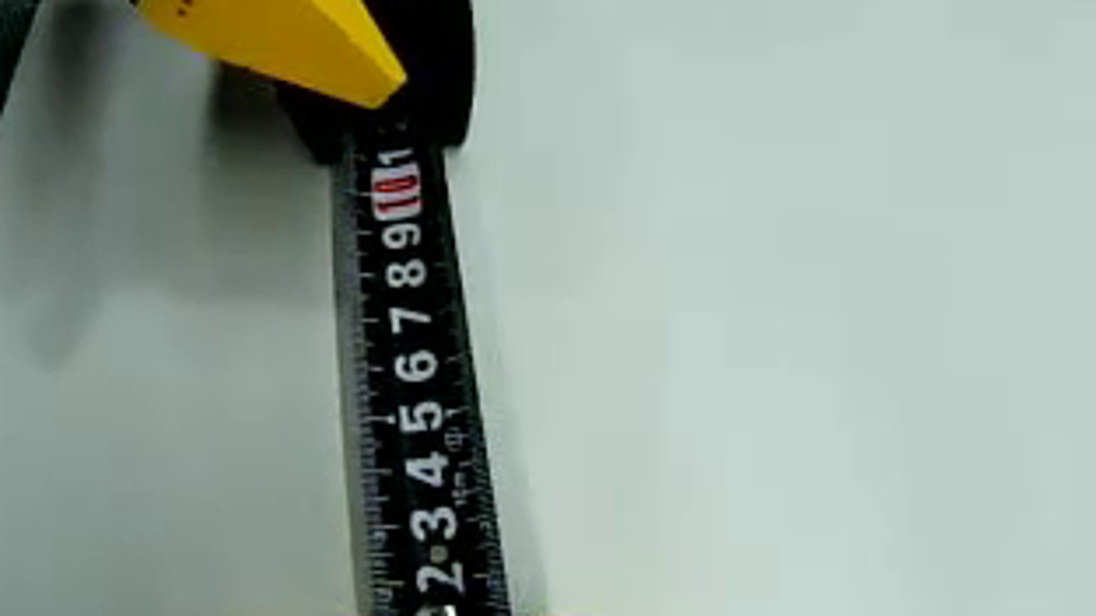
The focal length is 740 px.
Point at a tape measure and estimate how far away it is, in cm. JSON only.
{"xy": [432, 572], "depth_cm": 11.0}
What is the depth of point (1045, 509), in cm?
12.4
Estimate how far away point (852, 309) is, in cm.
15.2
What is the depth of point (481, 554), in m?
0.111
